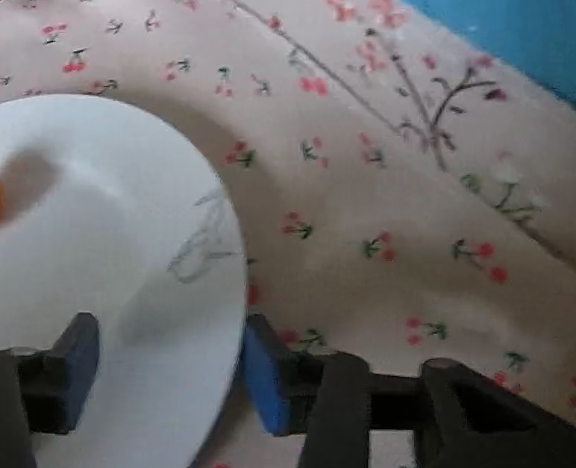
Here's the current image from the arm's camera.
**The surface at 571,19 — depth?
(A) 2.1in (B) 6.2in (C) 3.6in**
C

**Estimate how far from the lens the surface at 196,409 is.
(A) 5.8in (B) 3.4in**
A

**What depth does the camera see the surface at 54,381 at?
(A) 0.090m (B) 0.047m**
A

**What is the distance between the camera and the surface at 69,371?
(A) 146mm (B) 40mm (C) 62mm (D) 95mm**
D

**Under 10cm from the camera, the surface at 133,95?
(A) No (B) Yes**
A

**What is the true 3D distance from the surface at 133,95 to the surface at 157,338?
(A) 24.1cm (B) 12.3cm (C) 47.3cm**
B

